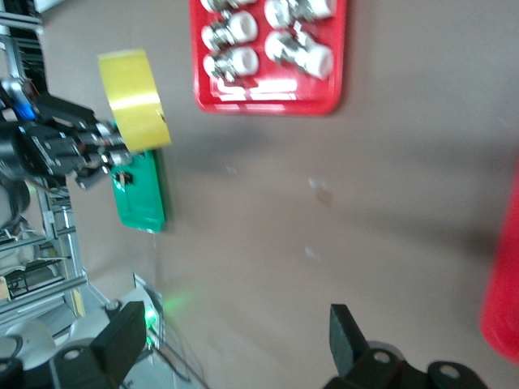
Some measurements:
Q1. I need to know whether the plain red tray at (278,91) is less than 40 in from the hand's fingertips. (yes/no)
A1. Yes.

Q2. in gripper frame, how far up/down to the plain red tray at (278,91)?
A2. Up 7.6 in.

